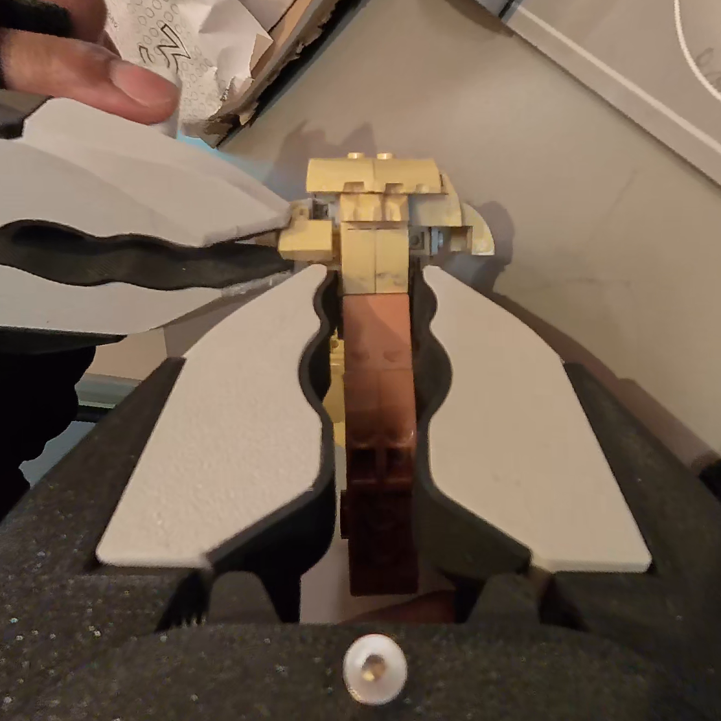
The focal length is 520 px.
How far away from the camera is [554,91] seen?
144 mm

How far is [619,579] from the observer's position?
64mm

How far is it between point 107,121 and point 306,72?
0.219 metres

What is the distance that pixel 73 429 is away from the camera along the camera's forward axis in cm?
75.1

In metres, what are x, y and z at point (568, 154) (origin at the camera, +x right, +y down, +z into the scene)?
(0.057, -0.057, 0.137)

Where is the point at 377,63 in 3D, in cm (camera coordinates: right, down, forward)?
(0.8, -13.8, 22.8)

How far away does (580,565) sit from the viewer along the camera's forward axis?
0.065m

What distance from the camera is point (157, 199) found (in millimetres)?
112

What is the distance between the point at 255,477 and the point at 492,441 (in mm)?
35

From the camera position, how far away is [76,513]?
0.232 feet

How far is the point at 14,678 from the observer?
56mm

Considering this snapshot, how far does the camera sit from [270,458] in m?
0.077

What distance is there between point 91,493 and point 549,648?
0.193 ft

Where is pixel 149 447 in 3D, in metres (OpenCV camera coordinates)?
(-0.031, 0.012, 0.079)

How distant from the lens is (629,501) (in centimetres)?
7.2

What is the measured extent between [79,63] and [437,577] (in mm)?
158
